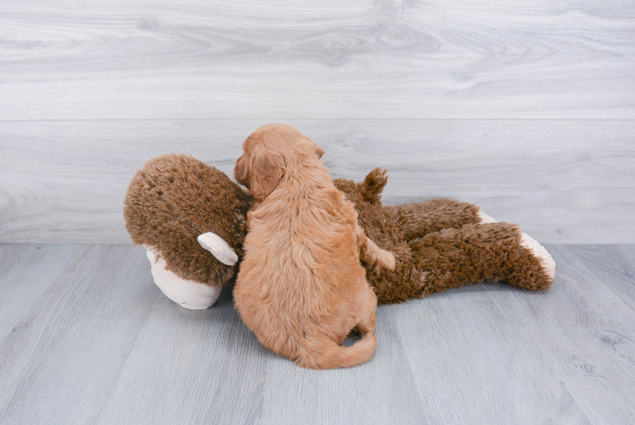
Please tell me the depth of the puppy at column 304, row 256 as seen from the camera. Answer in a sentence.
In this image, the depth of the puppy at column 304, row 256 is roughly 20.6 inches.

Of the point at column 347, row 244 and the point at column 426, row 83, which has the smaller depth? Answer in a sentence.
Between the point at column 347, row 244 and the point at column 426, row 83, the lens is nearest to the point at column 347, row 244.

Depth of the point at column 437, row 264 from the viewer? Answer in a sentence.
In this image, the depth of the point at column 437, row 264 is roughly 25.2 inches.

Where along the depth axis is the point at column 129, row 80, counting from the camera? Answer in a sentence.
The point at column 129, row 80 appears at a camera distance of 27.3 inches.

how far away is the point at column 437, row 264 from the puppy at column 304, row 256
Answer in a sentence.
The distance of the puppy at column 304, row 256 from the point at column 437, row 264 is about 7.5 inches.

